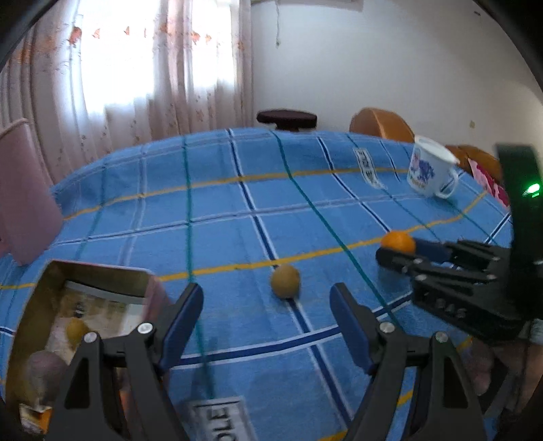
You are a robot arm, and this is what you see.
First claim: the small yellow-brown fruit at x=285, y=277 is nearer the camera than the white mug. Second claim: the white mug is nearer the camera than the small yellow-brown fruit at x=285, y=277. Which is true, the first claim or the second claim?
the first claim
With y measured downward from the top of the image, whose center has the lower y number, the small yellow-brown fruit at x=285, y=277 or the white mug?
the white mug
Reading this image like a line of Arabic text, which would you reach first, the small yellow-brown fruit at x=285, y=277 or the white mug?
the white mug
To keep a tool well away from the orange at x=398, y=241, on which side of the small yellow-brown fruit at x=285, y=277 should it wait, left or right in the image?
left
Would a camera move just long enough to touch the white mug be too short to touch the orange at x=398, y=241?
no
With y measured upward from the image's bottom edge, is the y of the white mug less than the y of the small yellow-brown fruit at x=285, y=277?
no
